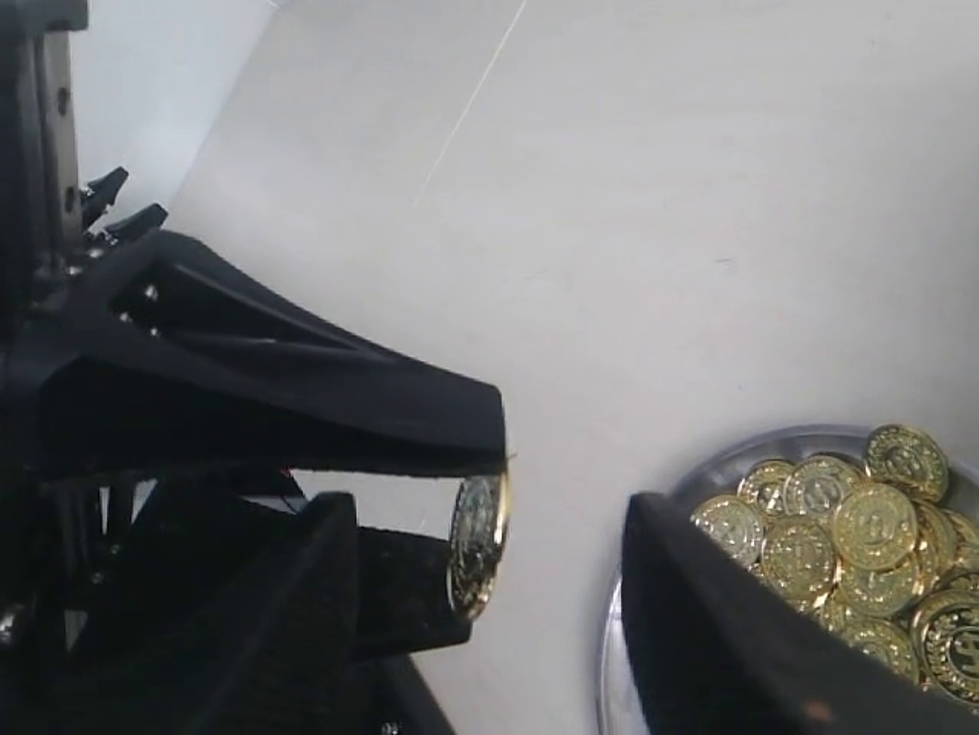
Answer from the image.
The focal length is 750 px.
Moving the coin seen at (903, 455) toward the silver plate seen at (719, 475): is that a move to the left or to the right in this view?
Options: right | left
left
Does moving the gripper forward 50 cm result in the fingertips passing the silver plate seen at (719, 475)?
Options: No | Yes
Yes
